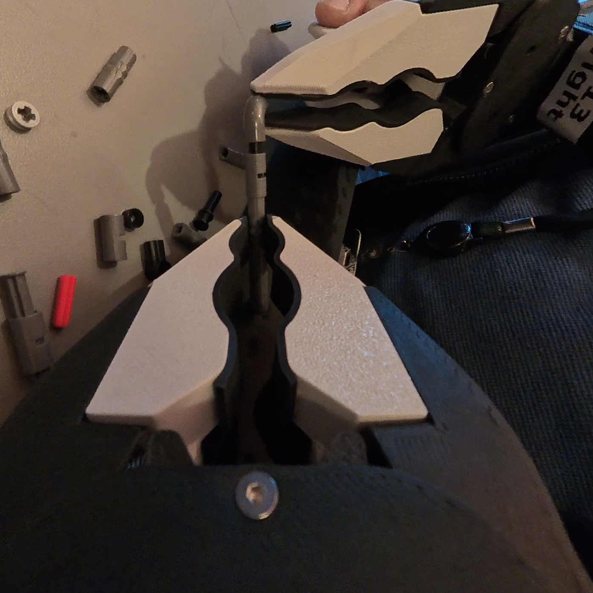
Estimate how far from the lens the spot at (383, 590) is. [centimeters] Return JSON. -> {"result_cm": 4.7}
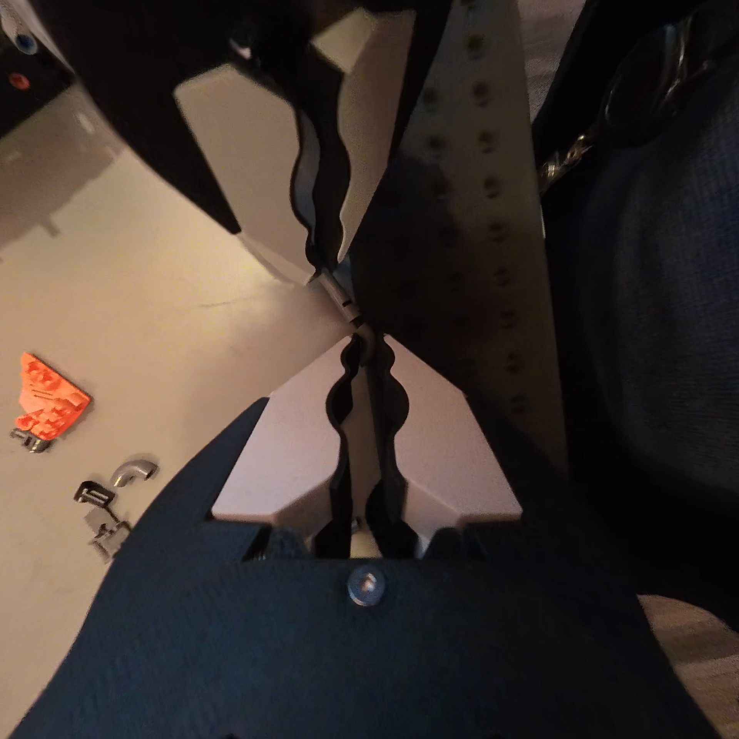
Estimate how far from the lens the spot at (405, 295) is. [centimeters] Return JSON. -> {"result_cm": 15.2}
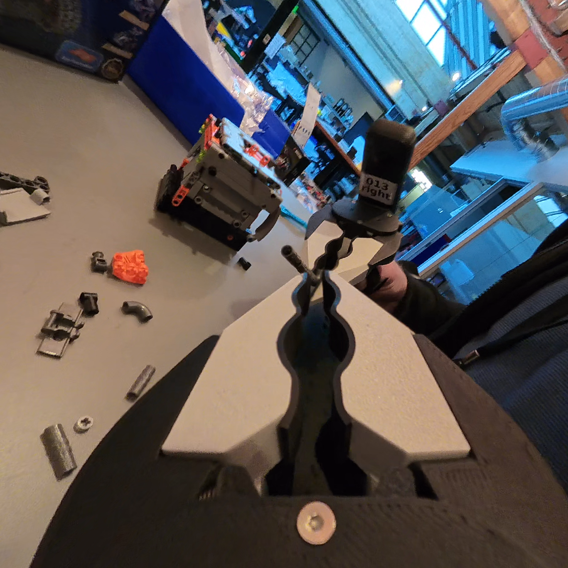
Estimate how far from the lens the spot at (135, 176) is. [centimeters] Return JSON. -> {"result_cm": 36.8}
